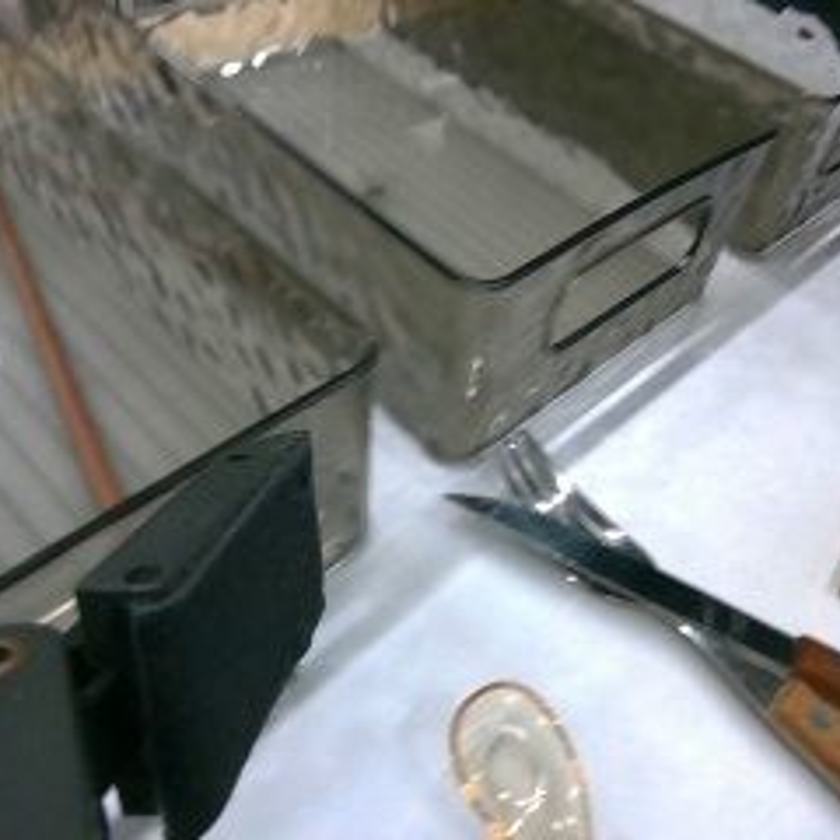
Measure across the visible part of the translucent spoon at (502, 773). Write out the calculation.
Real size ≈ 2.9 cm
Edge pixels: (464, 786), (573, 750)
Size in pixels = √((573 − 464)² + (786 − 750)²) = 115 px
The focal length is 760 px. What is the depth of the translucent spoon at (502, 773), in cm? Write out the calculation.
Distance from the camera = focal length × real size / size in pixels = 760 × 2.9 / 115 = 19.2 cm
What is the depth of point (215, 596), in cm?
7.0
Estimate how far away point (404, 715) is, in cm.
19.1
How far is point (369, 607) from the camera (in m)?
0.208
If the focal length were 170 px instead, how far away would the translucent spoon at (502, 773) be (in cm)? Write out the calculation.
Distance from the camera = focal length × real size / size in pixels = 170 × 2.9 / 115 = 4.3 cm
